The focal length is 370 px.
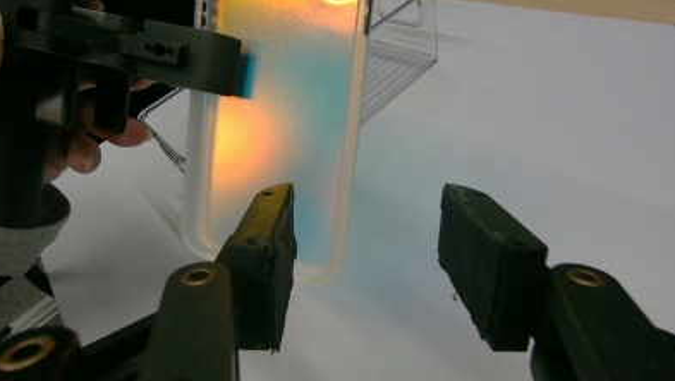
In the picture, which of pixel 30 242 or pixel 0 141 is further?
pixel 30 242

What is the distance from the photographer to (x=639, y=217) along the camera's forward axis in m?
0.212

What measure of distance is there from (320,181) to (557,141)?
0.651ft

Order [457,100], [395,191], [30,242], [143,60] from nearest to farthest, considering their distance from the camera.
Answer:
[143,60] < [30,242] < [395,191] < [457,100]

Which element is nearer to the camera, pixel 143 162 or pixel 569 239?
pixel 569 239

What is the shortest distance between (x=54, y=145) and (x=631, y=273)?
30.7cm

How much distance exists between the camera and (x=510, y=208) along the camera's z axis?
0.774 ft

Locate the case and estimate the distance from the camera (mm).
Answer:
[402, 43], 396 mm

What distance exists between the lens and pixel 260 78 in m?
0.155

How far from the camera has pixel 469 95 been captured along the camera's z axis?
1.040 feet

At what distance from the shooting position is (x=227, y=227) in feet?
0.560

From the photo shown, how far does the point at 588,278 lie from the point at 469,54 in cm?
33.4

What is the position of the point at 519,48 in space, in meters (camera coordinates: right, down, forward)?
(0.167, -0.130, 0.342)

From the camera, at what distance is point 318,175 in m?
0.151

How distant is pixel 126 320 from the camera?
25.6 cm

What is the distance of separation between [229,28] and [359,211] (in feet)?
0.493

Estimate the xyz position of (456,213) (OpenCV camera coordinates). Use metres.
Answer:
(0.029, 0.006, 0.091)

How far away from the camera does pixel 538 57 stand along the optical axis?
1.070ft
